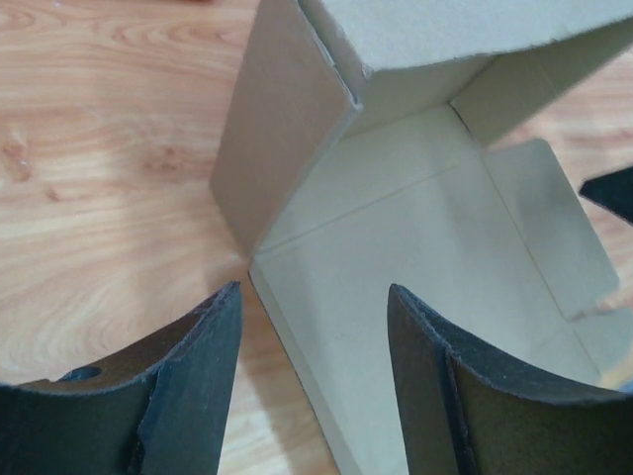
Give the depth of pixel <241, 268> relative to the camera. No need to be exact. 30 cm
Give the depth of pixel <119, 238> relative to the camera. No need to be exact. 27 cm
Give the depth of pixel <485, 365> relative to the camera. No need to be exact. 8 cm
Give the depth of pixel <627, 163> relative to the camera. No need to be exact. 50 cm
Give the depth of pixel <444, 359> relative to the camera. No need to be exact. 8 cm
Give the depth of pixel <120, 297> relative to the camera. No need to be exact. 26 cm
